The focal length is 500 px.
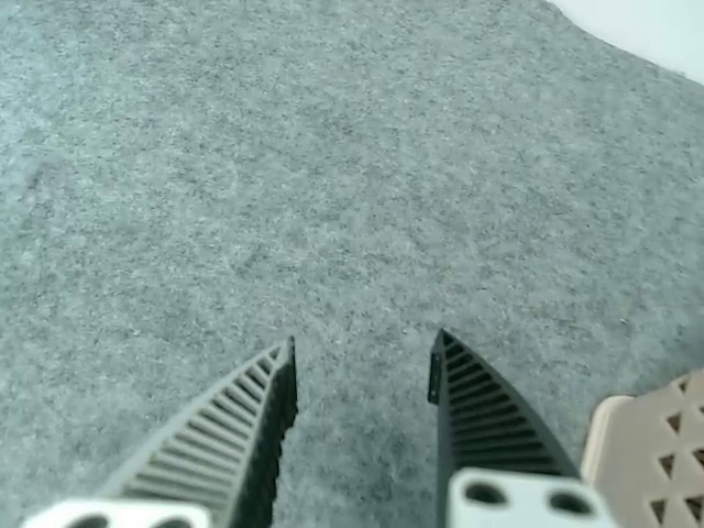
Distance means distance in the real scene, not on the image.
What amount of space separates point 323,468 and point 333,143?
140 millimetres

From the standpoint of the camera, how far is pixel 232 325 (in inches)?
7.51

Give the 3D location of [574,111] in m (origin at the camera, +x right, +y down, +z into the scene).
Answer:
(0.124, -0.079, 0.268)

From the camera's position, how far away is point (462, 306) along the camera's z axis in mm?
213

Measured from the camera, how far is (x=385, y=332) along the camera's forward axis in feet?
0.661

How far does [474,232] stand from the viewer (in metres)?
0.229

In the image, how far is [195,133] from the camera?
222 mm

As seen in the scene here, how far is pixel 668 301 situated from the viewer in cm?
23.4

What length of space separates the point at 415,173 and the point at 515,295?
72mm

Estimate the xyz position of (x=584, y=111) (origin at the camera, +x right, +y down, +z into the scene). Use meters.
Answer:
(0.130, -0.079, 0.269)

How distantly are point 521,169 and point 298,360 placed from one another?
0.147 meters

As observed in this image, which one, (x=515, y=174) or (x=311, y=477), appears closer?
(x=311, y=477)

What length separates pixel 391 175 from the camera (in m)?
0.234

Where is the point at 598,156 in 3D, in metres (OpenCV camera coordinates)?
(0.132, -0.053, 0.259)

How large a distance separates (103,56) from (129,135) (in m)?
0.046

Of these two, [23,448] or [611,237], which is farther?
[611,237]

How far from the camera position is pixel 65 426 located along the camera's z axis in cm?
16.8

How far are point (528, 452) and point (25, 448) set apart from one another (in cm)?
15.8

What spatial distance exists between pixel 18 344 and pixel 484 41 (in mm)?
263

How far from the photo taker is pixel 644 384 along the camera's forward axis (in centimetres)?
21.5
